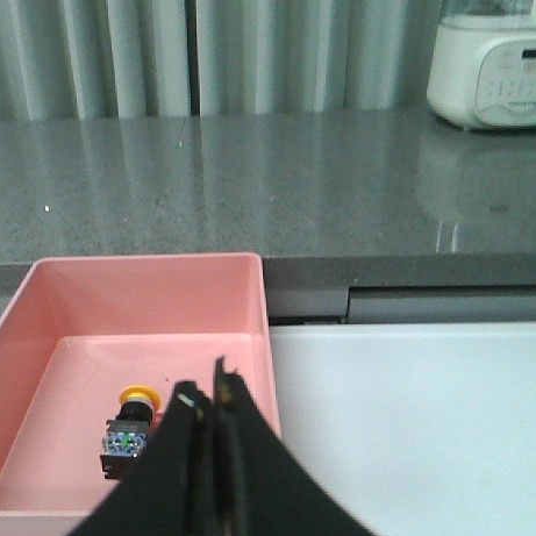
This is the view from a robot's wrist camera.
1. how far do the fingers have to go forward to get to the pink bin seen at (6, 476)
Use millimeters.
289 mm forward.
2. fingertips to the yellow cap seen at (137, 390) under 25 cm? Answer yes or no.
no
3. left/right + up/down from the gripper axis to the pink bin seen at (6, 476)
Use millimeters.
To line the gripper up with the pink bin seen at (6, 476) in its own frame, it should move 166 mm left and 261 mm down.
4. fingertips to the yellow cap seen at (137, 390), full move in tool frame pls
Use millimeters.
Go 61 mm left, 214 mm down and 344 mm forward.
